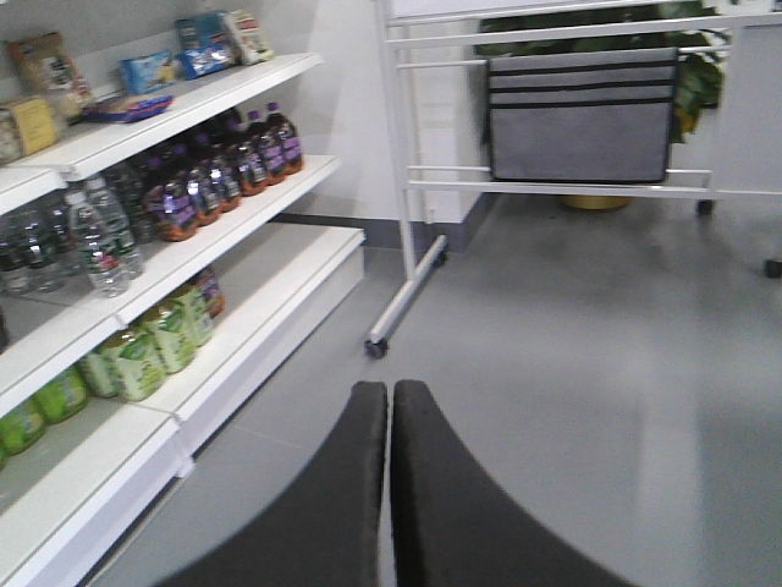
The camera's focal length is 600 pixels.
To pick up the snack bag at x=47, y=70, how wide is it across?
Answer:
Close to 0.11 metres.
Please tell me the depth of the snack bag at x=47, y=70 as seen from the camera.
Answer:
1.32 metres or so.
